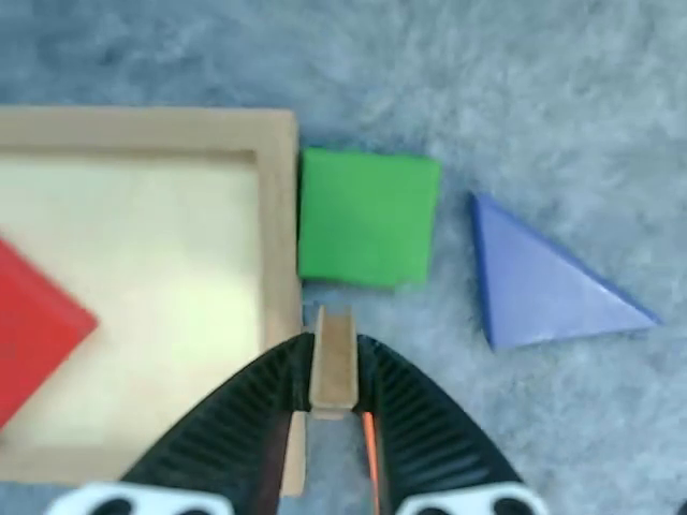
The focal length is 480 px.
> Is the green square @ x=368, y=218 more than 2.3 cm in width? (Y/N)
Y
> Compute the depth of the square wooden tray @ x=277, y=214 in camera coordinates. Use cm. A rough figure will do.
13 cm
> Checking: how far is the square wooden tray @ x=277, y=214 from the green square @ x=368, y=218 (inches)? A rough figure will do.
1 in
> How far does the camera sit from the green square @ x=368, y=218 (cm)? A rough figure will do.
13 cm
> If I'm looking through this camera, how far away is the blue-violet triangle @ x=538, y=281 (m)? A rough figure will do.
0.14 m
